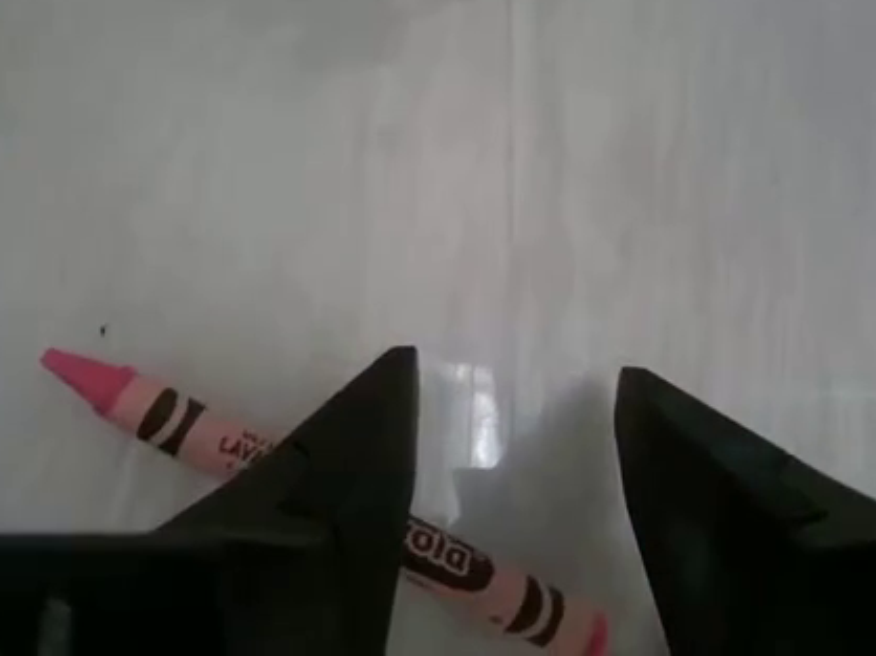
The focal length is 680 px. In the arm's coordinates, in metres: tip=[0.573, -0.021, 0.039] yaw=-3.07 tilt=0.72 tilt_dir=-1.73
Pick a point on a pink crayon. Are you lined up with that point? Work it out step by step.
Pink crayon: pixel (158, 411)
Spot straight below the gripper: (501, 400)
Gap right in the image: about -0.053 m
Gap up in the image: about -0.004 m
Image right, in the arm's axes = (cos(yaw), sin(yaw)) = (cos(-3.07), sin(-3.07)) = (-0.997, -0.072)
Image up, in the arm's axes = (-sin(yaw), cos(yaw)) = (0.072, -0.997)
Move = gap right * image right + gap up * image up = -0.053 * (-0.997, -0.072) + (-0.004) * (0.072, -0.997) = (0.053, 0.008) m
New position = tip + move = (0.573, -0.021) + (0.053, 0.008) = (0.626, -0.013) m
Distance to move = sqrt(0.053^2 + 0.008^2) = 0.054 m
Lined up (within 0.02 m)? 0.054 >= 0.02, so no
